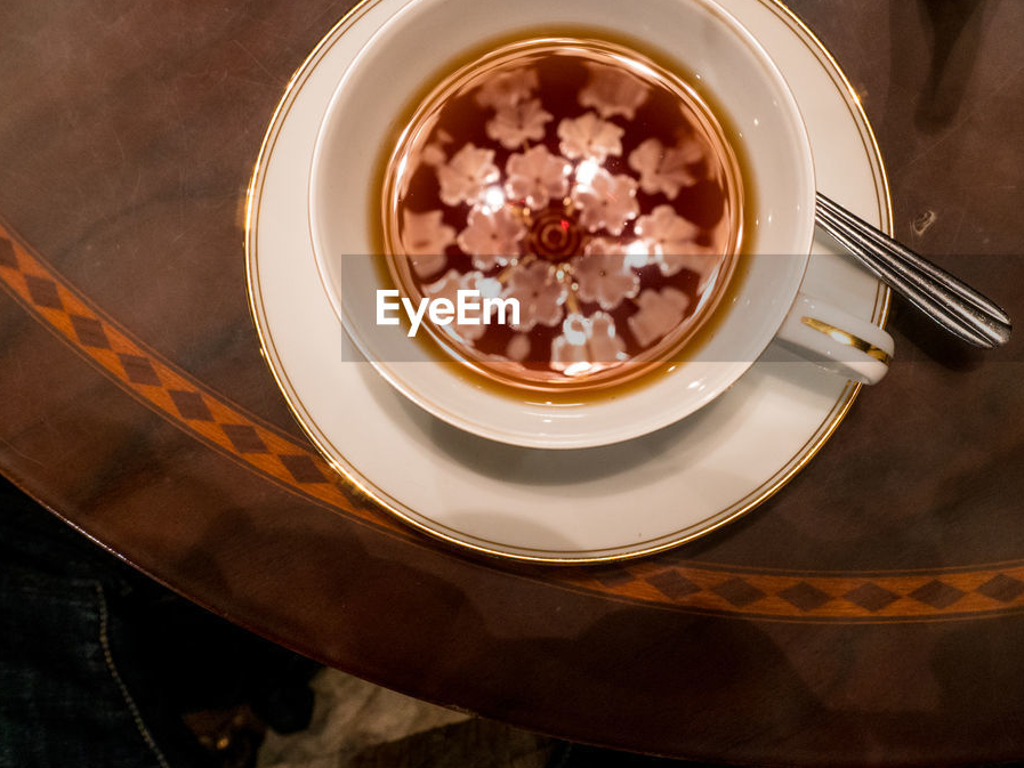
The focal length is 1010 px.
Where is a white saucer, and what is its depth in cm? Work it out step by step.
Position in the image: (554, 478)
Endpoints: (282, 391), (887, 228)
Size in the image = √((887 - 282)² + (391 - 228)²) = 627 px
Actual size ≈ 14.1 cm
Distance from the camera = focal length · actual size / size in the image = 1010 · 14.1 / 627 = 22.7 cm
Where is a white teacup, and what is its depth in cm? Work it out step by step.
Position in the image: (647, 32)
Endpoints: (345, 80), (893, 347)
Size in the image = √((893 - 345)² + (347 - 80)²) = 610 px
Actual size ≈ 12.6 cm
Distance from the camera = focal length · actual size / size in the image = 1010 · 12.6 / 610 = 20.9 cm
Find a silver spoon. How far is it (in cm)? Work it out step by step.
Position in the image: (917, 279)
Endpoints: (816, 207), (1005, 341)
Size in the image = √((1005 - 816)² + (341 - 207)²) = 232 px
Actual size ≈ 5.1 cm
Distance from the camera = focal length · actual size / size in the image = 1010 · 5.1 / 232 = 22.2 cm
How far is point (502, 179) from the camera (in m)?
0.235
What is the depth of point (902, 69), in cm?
23.7
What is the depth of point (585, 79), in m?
0.236
